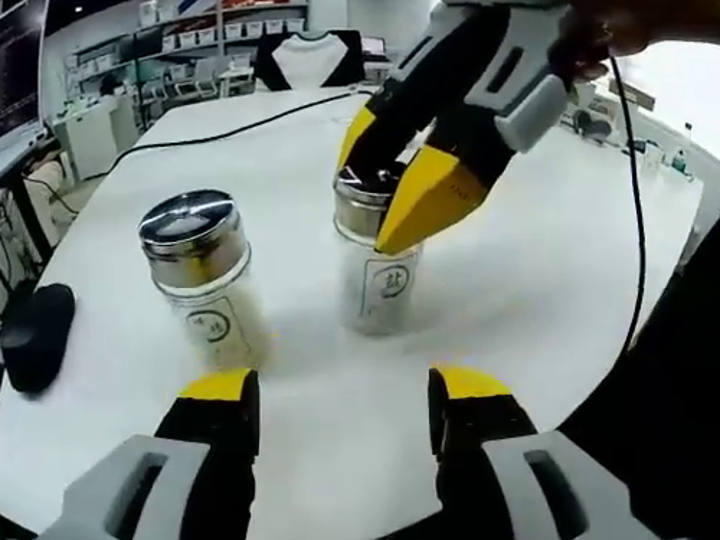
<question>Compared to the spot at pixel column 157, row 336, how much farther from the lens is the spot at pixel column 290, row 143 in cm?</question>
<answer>~28.2 centimetres.</answer>
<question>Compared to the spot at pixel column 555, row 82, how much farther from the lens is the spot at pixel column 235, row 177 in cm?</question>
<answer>~26.2 centimetres.</answer>
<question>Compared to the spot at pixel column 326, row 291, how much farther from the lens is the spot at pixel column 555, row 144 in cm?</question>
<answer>~36.8 centimetres.</answer>
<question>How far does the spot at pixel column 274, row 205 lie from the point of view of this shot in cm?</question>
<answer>~28.5 centimetres.</answer>
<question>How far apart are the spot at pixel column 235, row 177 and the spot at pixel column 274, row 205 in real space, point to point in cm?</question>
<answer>~9.8 centimetres.</answer>
